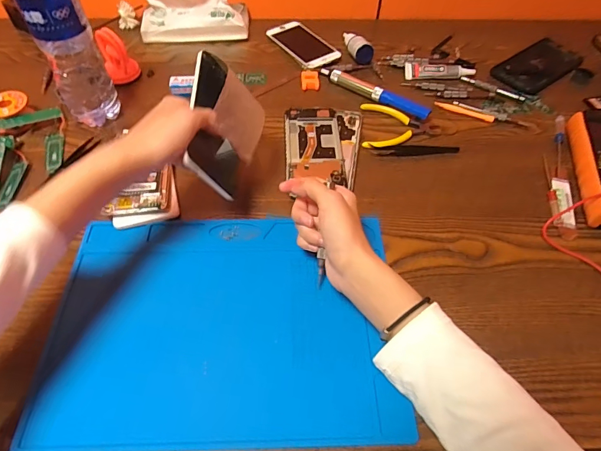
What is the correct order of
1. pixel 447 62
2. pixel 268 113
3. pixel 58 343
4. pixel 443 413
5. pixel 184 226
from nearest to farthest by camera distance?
pixel 443 413 < pixel 58 343 < pixel 184 226 < pixel 268 113 < pixel 447 62

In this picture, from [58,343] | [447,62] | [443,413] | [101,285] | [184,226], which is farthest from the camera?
[447,62]

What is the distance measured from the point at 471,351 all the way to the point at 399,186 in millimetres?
234

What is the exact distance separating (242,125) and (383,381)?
10.91 inches

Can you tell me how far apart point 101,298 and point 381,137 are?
39.1 cm

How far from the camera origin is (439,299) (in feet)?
1.333

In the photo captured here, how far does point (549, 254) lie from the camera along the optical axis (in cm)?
43.9

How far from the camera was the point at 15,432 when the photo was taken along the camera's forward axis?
0.318m

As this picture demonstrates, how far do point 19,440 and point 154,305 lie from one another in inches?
5.70

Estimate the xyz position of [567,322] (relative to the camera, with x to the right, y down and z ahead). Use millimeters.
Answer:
(260, 95, 394)

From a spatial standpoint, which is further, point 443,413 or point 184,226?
point 184,226

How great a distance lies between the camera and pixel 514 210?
0.478 m

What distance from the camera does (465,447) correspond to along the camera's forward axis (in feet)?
0.976

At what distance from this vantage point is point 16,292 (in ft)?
0.911

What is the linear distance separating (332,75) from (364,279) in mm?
383

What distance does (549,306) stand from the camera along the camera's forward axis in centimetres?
40.1

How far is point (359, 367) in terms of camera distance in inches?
13.99

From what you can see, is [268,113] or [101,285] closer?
[101,285]

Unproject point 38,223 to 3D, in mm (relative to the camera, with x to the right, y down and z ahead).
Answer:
(-185, -1, 281)

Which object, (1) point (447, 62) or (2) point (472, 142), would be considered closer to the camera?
(2) point (472, 142)

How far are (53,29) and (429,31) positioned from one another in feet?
1.925

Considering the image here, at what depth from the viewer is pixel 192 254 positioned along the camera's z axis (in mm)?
425

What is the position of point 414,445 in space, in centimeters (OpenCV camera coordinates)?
(9.1, 17.7, 32.0)
